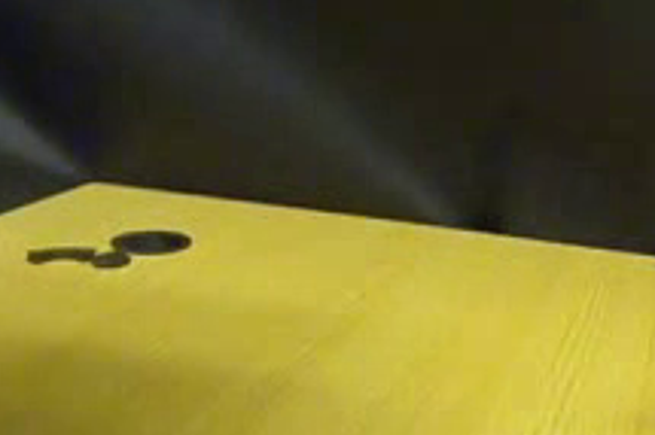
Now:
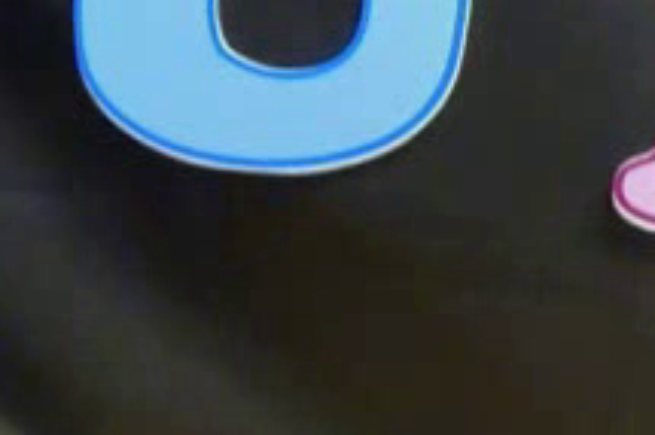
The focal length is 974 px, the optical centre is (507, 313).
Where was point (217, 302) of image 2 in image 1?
out of view
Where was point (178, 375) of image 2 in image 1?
[191, 36]
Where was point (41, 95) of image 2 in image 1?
out of view
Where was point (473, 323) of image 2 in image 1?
out of view
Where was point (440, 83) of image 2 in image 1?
out of view
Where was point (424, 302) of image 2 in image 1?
out of view
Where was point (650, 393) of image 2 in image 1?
out of view
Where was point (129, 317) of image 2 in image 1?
out of view
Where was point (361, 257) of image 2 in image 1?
out of view
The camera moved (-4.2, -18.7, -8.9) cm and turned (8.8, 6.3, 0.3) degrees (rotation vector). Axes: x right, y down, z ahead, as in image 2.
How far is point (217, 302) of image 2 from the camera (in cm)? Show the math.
Match in image 1: out of view, so can't triangulate
Estimated depth ≈ 72.8 cm
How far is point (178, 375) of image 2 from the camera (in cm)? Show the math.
Match in image 1: (191, 36)
Lens distortion: too large to triangulate
Estimated depth ≈ 75.9 cm
